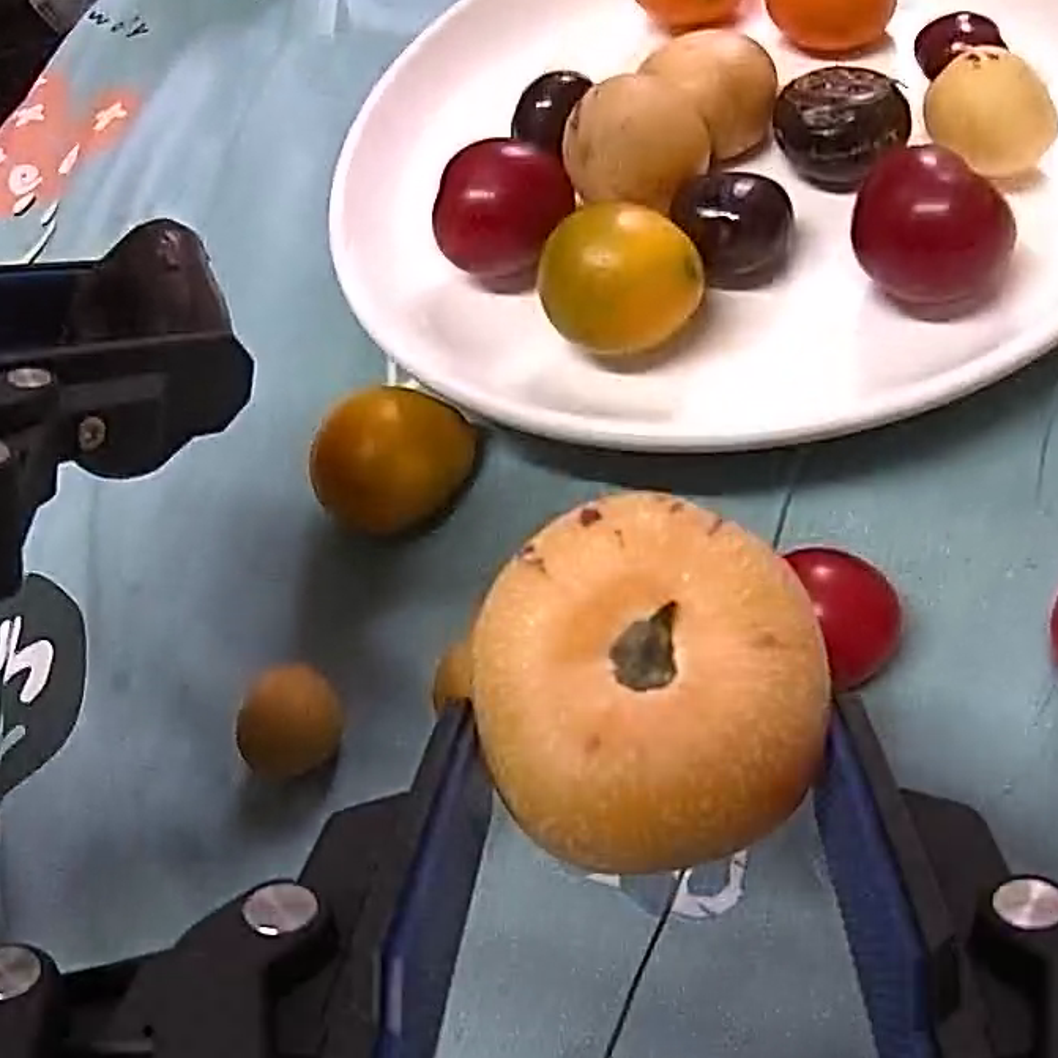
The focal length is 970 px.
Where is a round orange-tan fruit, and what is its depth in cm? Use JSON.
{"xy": [650, 669], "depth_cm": 10.6}
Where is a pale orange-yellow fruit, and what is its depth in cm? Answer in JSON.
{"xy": [290, 726], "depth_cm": 21.1}
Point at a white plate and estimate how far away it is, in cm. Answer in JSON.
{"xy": [808, 355], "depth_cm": 24.2}
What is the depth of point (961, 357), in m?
0.22
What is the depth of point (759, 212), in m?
0.24
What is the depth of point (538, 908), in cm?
19.4
